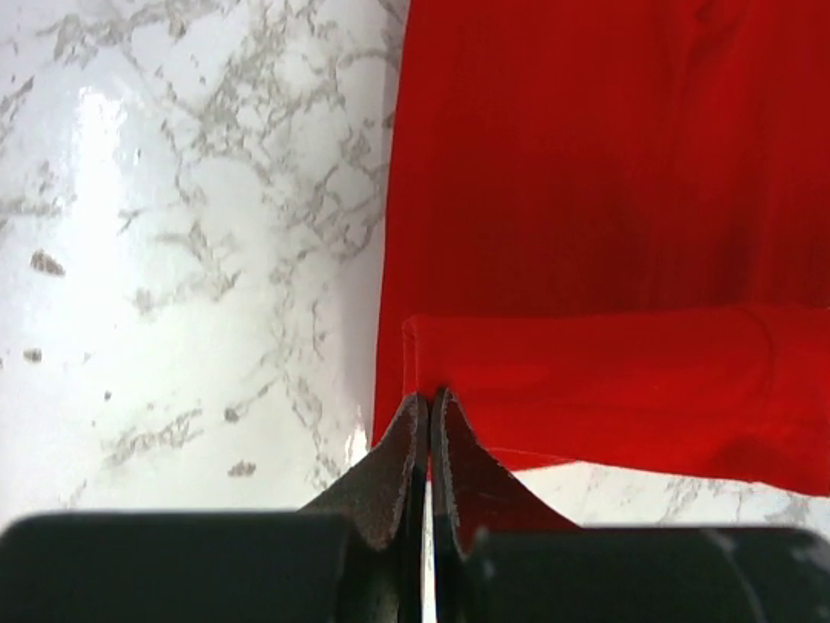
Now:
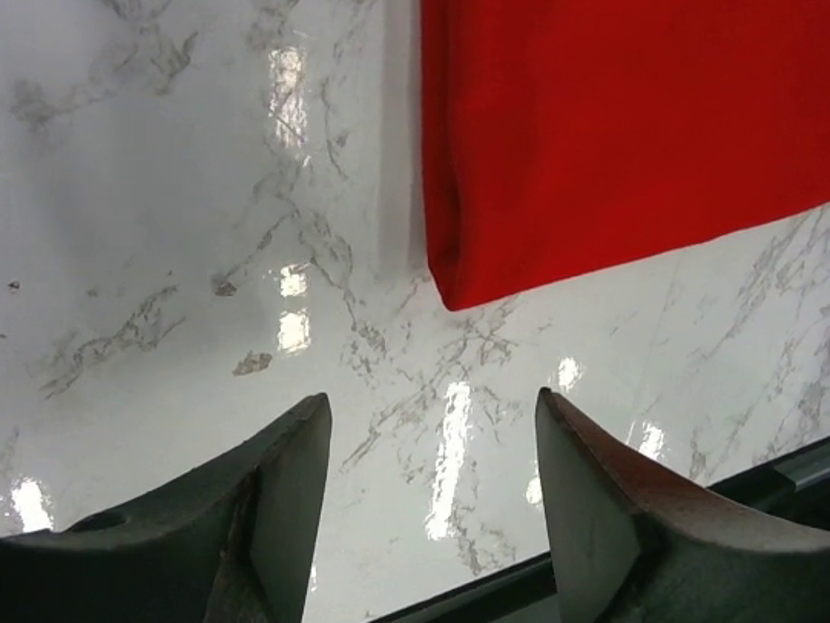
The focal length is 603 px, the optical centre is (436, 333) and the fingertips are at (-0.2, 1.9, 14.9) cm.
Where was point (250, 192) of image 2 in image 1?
[258, 361]
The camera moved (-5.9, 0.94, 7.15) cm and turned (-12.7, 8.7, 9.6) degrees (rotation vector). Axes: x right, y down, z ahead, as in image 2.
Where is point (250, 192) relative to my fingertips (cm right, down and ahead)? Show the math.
Same point in image 1: (258, 361)
Lens distortion: small
Without the rotation = (258, 361) rotated by (12.7, -8.7, -9.6) degrees = (147, 264)
Disparity in x = 147 - 250 = -103 px
Pixels from centre = 147 - 436 = -289 px
Depth = (focal length * move right - pixels from centre * move ahead) / disparity = (603 * (-5.9) - (-289) * 7.15) / (-103) = (-3557.7 - (-2066.35)) / (-103) = -1491.35 / (-103) = 14.5 cm
Right of the camera = (x - centre x) * depth / focal length = (250 - 436) * 14.5 / 603 = -4.5 cm
Down from the camera = (y - centre y) * depth / focal length = (192 - 333) * 14.5 / 603 = -3.4 cm
From the fingertips = (right, down, depth) - fingertips = (-4.5, -3.4, 14.5) - (-0.2, 1.9, 14.9) = (-4.3, -5.3, -0.4) cm
Is that point where the fingertips would close? no
